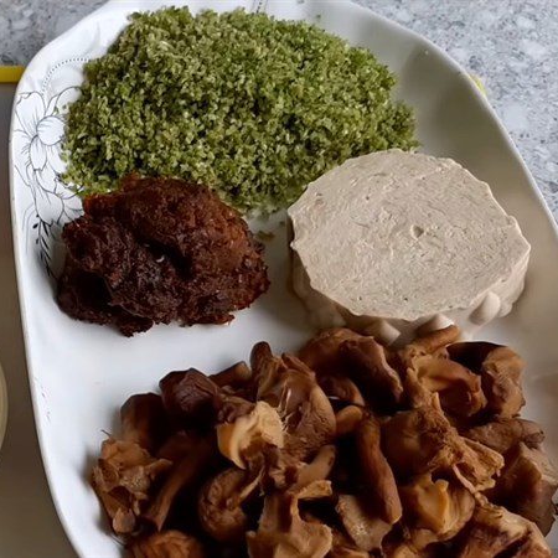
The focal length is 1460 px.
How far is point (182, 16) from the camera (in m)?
0.52
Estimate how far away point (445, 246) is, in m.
0.47
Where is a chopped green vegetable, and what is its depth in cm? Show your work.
Location: (231, 107)
Opposite edges: (70, 112), (407, 107)
Size in pixels = sqrt((407 - 70)^2 + (112 - 107)^2) = 337 px
True size ≈ 11.4 cm
Depth = focal length * true size / size in pixels = 1460 * 11.4 / 337 = 49.4 cm
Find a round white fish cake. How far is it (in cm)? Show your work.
Location: (404, 248)
Opposite edges: (293, 236), (526, 261)
Size in pixels = sqrt((526 - 293)^2 + (261 - 236)^2) = 234 px
True size ≈ 7.5 cm
Depth = focal length * true size / size in pixels = 1460 * 7.5 / 234 = 46.8 cm
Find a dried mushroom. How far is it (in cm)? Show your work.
Location: (377, 473)
Opposite edges: (362, 420), (391, 522)
Size in pixels = sqrt((391 - 362)^2 + (522 - 420)^2) = 106 px
True size ≈ 2.9 cm
Depth = focal length * true size / size in pixels = 1460 * 2.9 / 106 = 39.9 cm
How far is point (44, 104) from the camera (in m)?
0.50
